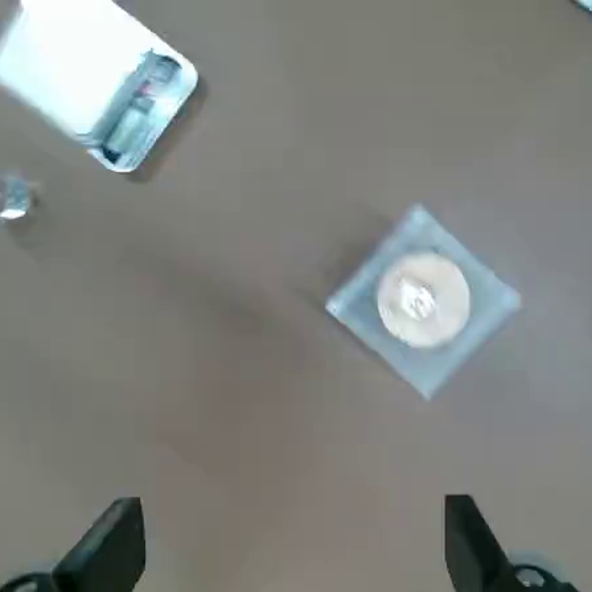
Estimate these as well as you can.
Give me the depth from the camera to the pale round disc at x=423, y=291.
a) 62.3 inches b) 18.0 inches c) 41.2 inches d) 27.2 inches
b

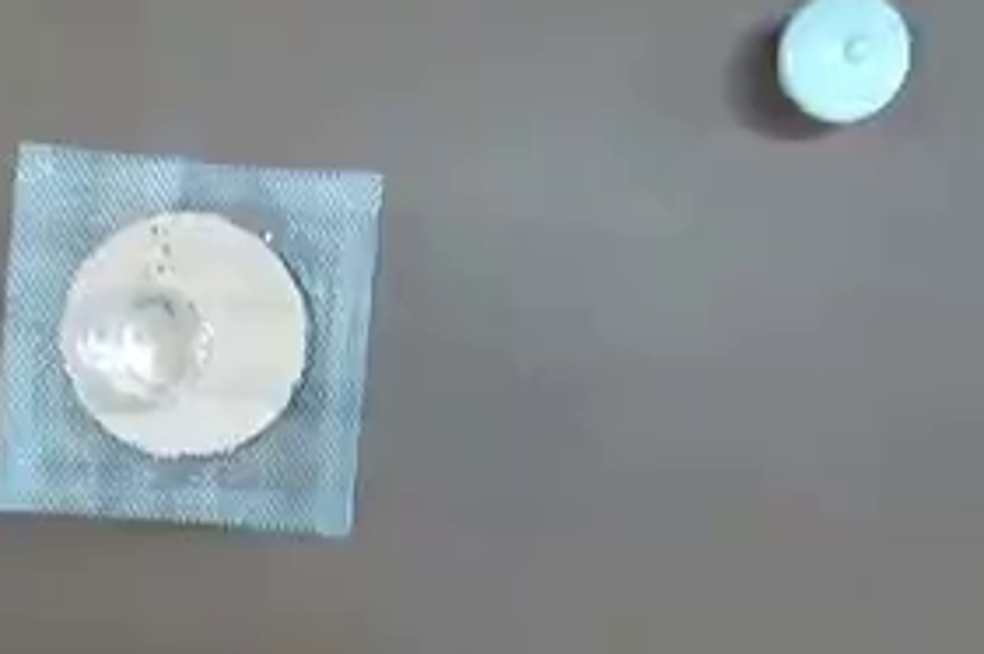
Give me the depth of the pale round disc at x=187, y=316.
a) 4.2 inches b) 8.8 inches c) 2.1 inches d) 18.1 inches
d

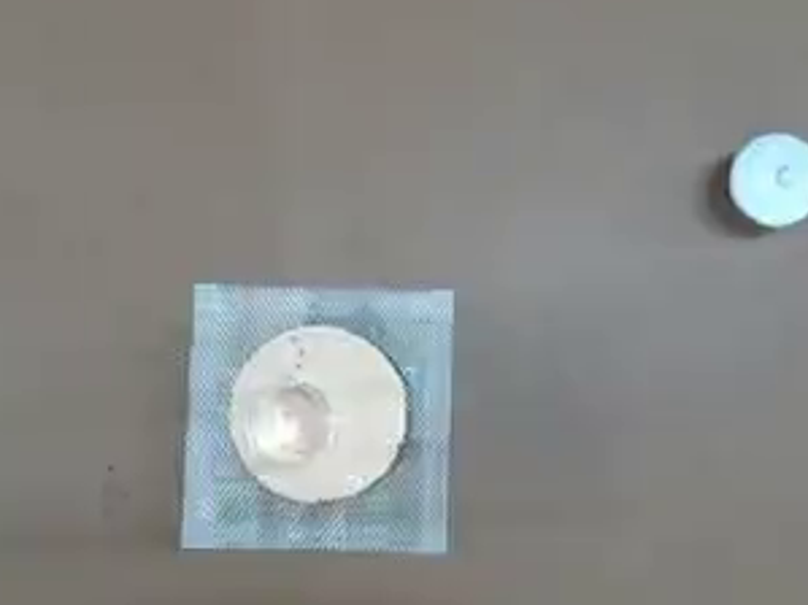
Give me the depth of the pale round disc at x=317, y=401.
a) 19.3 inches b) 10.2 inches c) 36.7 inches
a

